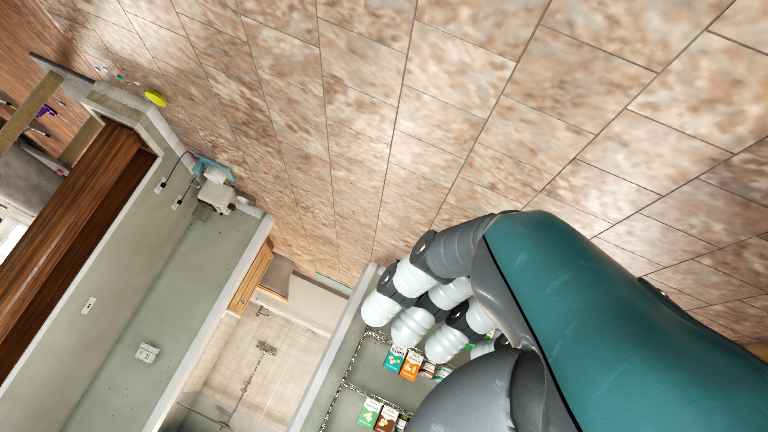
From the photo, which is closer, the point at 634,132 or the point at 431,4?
the point at 431,4

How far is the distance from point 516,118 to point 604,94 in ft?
0.97

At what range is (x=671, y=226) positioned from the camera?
66.38 inches

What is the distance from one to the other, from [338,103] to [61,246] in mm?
1902

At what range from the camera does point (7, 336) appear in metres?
2.76

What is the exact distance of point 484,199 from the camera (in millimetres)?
2117

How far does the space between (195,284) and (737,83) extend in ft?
12.16

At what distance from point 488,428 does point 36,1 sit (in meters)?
2.93

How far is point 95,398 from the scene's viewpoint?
3.56 metres

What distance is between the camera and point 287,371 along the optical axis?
257.18 inches

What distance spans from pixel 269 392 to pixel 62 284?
4.07 metres

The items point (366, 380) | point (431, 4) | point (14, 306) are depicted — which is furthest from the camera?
point (366, 380)

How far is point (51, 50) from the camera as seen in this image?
9.205 feet

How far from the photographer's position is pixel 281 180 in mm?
3126

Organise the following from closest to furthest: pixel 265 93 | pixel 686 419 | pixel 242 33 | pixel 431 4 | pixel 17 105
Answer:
pixel 686 419
pixel 431 4
pixel 242 33
pixel 265 93
pixel 17 105

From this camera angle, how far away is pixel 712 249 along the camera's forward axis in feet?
5.58

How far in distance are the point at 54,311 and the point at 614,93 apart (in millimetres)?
3084

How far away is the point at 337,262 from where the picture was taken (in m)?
4.67

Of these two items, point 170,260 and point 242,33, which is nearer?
point 242,33

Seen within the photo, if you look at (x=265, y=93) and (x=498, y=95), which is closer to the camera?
(x=498, y=95)

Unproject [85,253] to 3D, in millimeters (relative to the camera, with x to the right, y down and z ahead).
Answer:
(-1804, 227, 2941)

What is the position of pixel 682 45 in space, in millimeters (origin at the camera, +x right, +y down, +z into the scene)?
(643, -367, 1049)

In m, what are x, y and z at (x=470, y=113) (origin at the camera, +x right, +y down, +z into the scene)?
(0.285, -0.337, 1.601)
